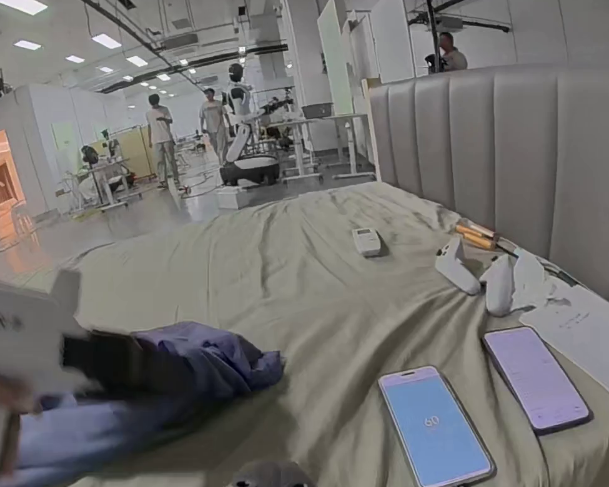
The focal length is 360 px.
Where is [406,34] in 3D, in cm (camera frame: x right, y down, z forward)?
(80.2, -164.6, 242.3)

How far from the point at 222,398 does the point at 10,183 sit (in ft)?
27.231

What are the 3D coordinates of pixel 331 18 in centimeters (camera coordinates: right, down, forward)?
(37.6, -274.4, 380.3)

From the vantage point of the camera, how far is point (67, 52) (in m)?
5.962

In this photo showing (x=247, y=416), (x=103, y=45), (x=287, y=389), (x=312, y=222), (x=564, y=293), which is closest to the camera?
(x=247, y=416)

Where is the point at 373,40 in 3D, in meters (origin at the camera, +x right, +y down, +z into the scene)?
(0.721, -2.102, 3.276)

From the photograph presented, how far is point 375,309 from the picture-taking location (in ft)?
1.665

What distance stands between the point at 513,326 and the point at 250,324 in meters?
0.379

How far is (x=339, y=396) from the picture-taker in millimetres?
351

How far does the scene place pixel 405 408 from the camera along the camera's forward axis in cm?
31.9

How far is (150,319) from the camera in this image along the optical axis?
57.3cm

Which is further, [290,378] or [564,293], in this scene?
[564,293]

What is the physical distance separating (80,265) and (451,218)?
3.519 feet

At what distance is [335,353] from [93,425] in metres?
0.296

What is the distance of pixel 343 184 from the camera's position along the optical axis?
3864 mm

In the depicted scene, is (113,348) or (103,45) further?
(103,45)

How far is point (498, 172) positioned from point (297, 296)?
18.80 inches

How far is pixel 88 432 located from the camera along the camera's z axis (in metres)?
0.275

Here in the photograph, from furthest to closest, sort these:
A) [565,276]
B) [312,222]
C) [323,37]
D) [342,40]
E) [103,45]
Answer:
[103,45] → [323,37] → [342,40] → [312,222] → [565,276]

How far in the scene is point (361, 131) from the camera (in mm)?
4636

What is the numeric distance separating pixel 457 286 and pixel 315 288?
0.773ft

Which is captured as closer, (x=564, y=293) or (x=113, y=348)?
(x=113, y=348)

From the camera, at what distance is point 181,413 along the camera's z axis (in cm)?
31.0
